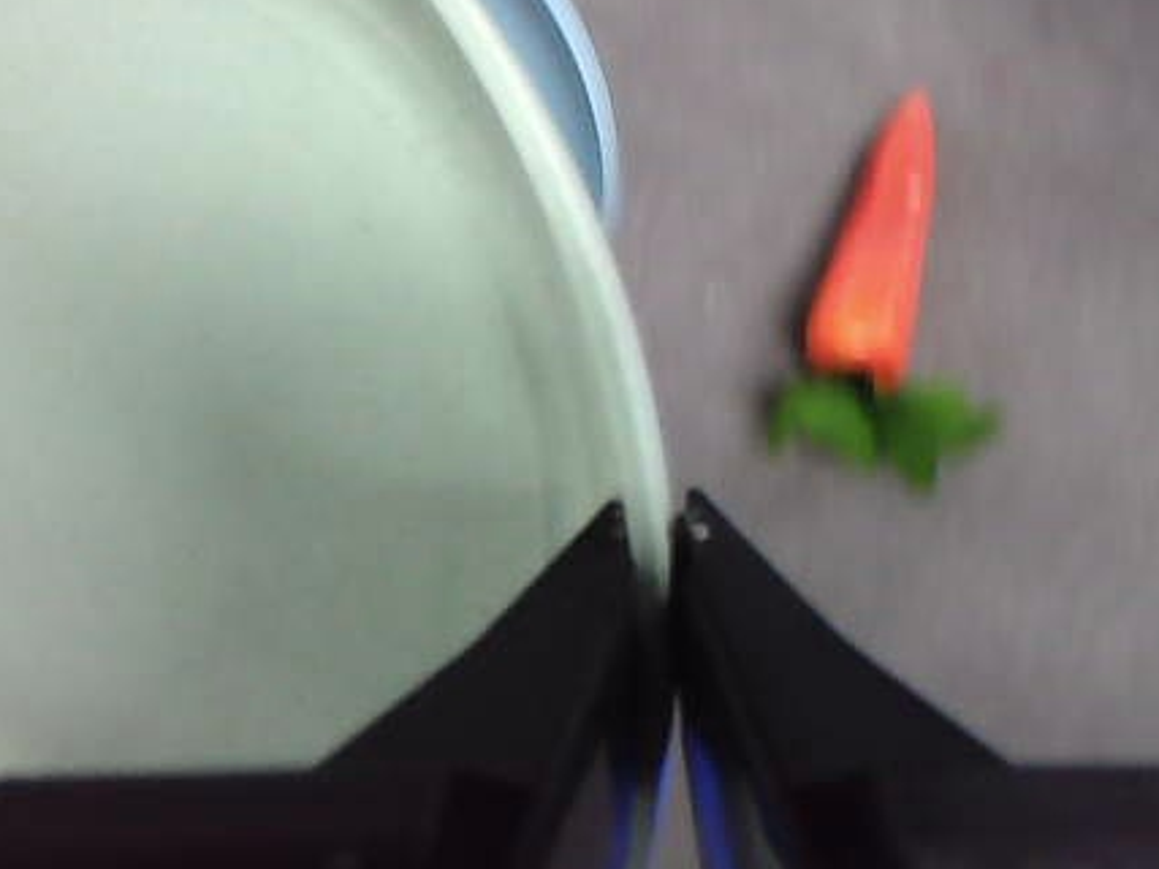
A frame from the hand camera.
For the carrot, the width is 34 millimetres.
